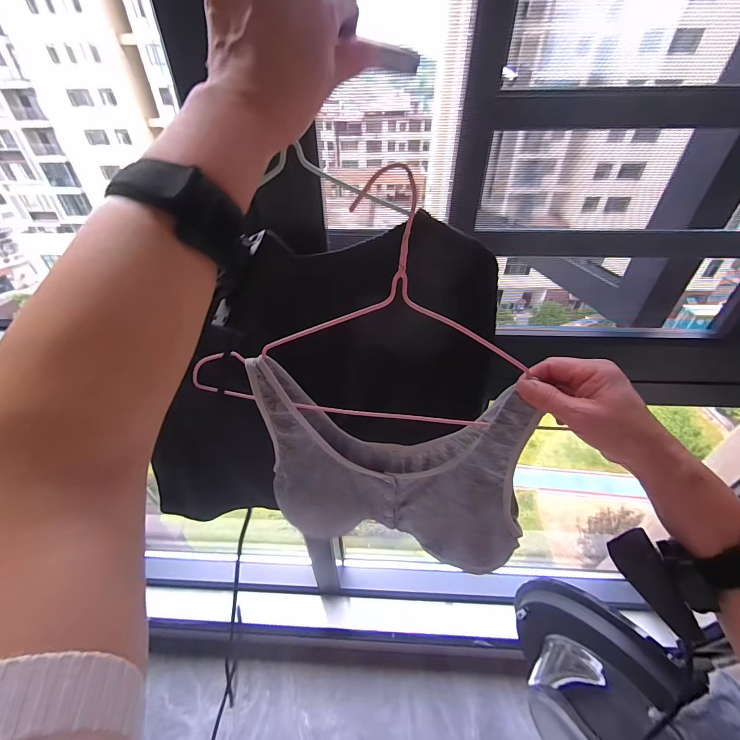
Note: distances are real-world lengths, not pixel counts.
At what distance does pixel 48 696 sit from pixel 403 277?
0.275 metres

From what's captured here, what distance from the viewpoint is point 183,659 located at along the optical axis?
105.9 centimetres

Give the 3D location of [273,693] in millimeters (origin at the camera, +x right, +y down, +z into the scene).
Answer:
(-292, 978, 1019)

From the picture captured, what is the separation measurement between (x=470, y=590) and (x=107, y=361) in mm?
1126

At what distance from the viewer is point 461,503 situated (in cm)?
37.8

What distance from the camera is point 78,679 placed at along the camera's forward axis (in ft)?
0.344

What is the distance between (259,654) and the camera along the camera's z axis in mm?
1060

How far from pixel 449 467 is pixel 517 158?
61.9cm

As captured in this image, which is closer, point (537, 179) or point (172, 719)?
point (537, 179)

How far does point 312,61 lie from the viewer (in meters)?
0.205

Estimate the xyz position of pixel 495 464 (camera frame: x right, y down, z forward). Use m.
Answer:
(0.127, 0.096, 0.343)

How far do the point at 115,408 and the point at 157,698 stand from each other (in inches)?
54.26

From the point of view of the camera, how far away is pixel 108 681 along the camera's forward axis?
111 millimetres

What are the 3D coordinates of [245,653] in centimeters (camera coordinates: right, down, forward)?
(-38.8, 87.8, 104.6)

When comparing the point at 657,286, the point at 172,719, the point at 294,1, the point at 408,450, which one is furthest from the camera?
the point at 172,719

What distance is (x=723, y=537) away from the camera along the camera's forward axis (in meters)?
0.229

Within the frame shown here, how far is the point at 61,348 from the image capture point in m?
0.133

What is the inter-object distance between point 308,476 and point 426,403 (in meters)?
0.223

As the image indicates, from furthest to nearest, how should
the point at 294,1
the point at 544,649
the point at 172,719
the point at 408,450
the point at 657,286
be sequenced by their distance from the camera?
the point at 172,719 > the point at 544,649 > the point at 657,286 > the point at 408,450 > the point at 294,1

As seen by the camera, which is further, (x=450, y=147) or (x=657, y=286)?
(x=657, y=286)

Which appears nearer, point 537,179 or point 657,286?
point 657,286

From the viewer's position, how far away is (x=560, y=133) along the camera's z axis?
59.2cm

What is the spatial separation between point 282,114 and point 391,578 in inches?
46.93
